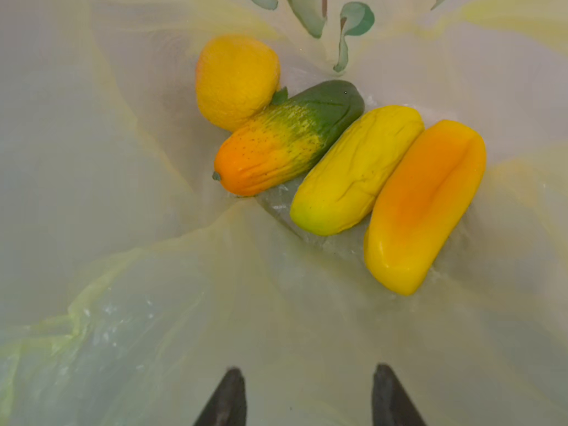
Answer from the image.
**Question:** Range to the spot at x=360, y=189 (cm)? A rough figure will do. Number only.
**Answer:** 23

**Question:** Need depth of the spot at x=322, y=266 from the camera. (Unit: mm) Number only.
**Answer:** 249

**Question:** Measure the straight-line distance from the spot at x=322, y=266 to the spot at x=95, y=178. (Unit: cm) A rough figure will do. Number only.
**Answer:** 17

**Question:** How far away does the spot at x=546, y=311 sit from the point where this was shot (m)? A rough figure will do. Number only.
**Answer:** 0.24

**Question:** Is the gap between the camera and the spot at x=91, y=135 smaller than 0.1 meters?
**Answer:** No

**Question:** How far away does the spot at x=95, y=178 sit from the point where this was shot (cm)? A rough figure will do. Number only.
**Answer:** 28

